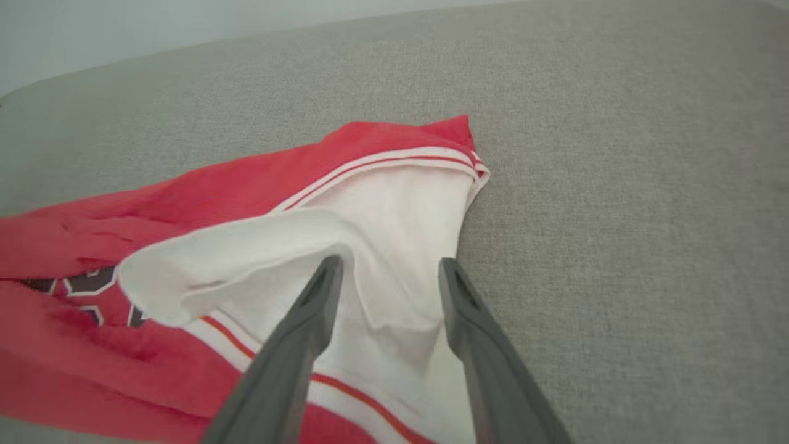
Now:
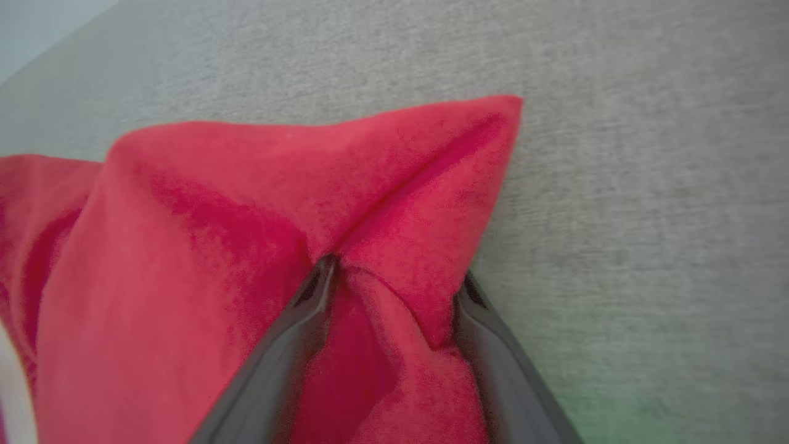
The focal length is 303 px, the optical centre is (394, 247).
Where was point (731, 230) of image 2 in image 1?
[524, 247]
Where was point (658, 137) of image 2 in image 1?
[493, 197]
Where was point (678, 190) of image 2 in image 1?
[500, 224]
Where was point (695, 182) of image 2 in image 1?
[509, 221]
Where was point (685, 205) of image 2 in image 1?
[503, 232]
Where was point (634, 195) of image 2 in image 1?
[478, 224]
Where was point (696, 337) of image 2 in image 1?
[502, 300]
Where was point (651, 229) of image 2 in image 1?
[484, 242]
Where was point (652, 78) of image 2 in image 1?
[495, 168]
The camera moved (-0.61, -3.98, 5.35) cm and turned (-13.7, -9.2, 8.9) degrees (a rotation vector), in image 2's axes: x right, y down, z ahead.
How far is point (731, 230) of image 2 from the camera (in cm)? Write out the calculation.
Same point in image 1: (524, 247)
Lens distortion: too large to triangulate
Depth ≈ 7.4 cm
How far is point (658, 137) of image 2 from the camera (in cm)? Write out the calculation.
Same point in image 1: (493, 197)
Lens distortion: small
Corrected for the turn = (493, 197) rotated by (13.7, 9.2, -8.9) degrees = (545, 90)
Parallax in x = 545 − 658 = -113 px
Pixels from centre = 545 − 394 = 151 px
Depth = (focal length × move right − pixels from centre × move ahead) ÷ parallax = (303 × (-0.61) − 151 × 5.35) ÷ (-113) = (-184.83 − 807.85) ÷ (-113) = -992.68 ÷ (-113) = 8.8 cm
